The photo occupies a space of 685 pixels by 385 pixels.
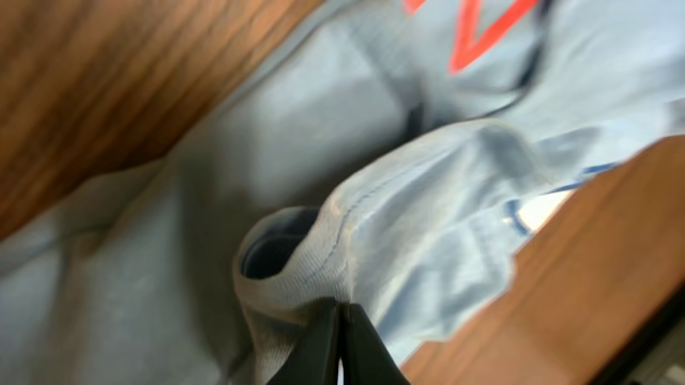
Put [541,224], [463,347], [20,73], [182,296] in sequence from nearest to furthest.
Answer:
[20,73], [182,296], [541,224], [463,347]

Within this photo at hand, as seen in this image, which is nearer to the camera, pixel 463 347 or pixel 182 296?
pixel 182 296

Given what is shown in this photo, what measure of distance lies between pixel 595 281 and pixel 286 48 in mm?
301

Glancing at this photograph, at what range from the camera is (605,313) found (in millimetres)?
304

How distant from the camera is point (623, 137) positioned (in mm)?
209

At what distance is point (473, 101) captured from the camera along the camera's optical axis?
15.8 centimetres

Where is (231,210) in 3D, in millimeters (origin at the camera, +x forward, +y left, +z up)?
(141, 45, -7)

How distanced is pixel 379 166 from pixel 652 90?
0.17 m

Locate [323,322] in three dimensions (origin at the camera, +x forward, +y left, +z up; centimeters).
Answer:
(7.8, 0.4, -2.9)

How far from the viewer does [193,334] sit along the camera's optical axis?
5.93 inches

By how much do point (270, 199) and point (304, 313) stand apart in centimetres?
5.4

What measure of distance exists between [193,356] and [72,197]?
0.08m

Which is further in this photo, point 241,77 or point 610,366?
point 610,366

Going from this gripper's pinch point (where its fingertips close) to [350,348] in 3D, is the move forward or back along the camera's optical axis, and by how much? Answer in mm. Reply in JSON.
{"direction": "back", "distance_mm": 28}

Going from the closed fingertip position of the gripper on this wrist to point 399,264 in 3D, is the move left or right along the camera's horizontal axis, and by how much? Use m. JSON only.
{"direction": "right", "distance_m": 0.030}

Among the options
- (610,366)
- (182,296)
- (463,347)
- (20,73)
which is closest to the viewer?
(20,73)

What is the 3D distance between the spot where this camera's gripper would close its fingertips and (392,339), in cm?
11.8

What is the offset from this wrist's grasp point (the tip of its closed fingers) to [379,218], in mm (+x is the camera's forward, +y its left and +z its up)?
(70, -18, 22)

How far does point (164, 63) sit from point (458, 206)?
143 millimetres

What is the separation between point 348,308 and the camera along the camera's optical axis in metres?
0.09

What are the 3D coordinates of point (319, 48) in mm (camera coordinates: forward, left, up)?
(134, 9, 56)

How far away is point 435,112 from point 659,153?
22.2 cm

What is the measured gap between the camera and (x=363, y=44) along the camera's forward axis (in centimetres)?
13.6

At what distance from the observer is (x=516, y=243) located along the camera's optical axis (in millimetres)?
214

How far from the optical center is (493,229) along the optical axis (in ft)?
0.65

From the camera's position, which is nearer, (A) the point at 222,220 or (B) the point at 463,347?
(A) the point at 222,220

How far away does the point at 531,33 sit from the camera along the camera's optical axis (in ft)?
0.52
